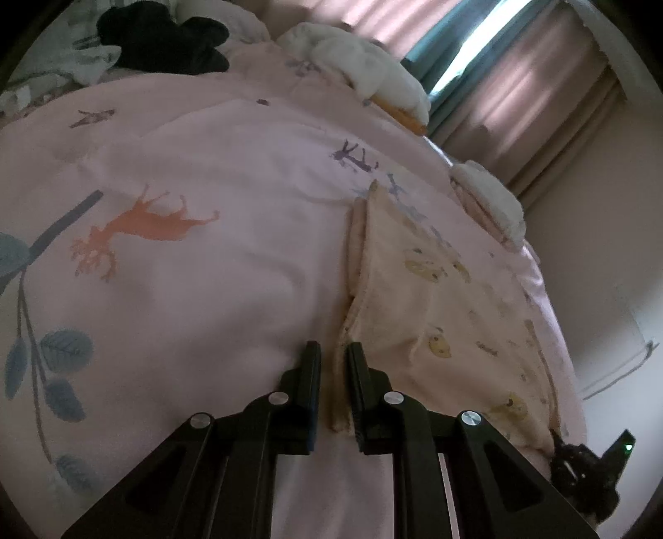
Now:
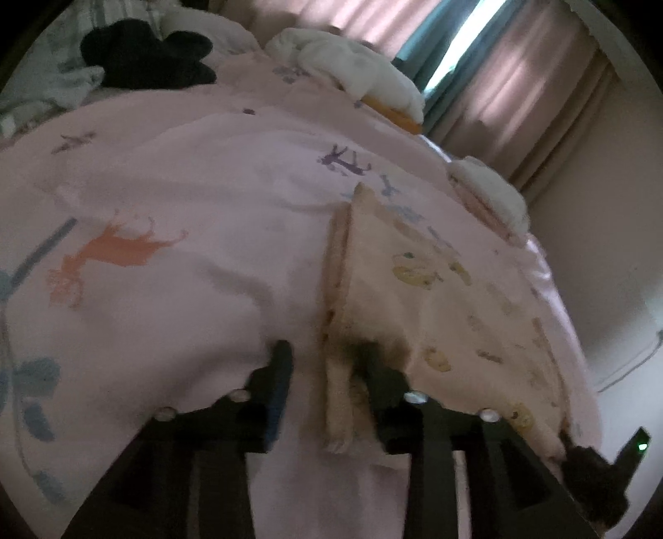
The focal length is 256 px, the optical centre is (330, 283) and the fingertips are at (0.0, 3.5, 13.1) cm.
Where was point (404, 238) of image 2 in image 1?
[412, 235]
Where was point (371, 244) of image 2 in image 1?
[383, 239]
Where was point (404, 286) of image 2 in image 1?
[415, 278]
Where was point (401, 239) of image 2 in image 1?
[409, 235]
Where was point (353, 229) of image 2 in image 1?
[370, 223]
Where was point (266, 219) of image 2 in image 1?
[288, 207]
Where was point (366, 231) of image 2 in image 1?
[379, 226]
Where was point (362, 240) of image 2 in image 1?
[376, 234]
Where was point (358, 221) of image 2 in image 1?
[373, 216]
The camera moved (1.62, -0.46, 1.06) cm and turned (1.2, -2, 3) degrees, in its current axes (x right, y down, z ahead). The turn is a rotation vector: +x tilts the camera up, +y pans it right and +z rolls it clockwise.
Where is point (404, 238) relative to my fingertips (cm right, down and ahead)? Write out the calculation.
In image 1: (412, 235)
Lens distortion: too large to triangulate
Estimated depth ≈ 20.6 cm
Right of the camera ≈ 6.2 cm
Down from the camera ≈ -3.8 cm
From the fingertips = (right, down, depth) - fingertips = (6.2, -3.8, 20.6) - (0.0, 3.5, 13.1) = (6.2, -7.3, 7.5) cm
Is that point where the fingertips would close? no
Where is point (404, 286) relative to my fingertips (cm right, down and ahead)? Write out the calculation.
In image 1: (415, 278)
Lens distortion: small
With the camera's turn undone = (415, 278) rotated by (-1.2, 2, -3) degrees = (425, 279)
Shift in x = 425 - 404 = 21 px
Pixels from centre = 425 - 330 = 95 px
Depth = (focal length × move right - pixels from centre × move ahead) / shift = (256 × 1.62 - 95 × 1.06) / 21 = (414.72 - 100.7) / 21 = 314.02 / 21 = 15.0 cm
Right of the camera ≈ 4.5 cm
Down from the camera ≈ 0.1 cm
From the fingertips = (right, down, depth) - fingertips = (4.5, 0.1, 15.0) - (0.0, 3.5, 13.1) = (4.5, -3.4, 1.9) cm
Is that point where the fingertips would close? no
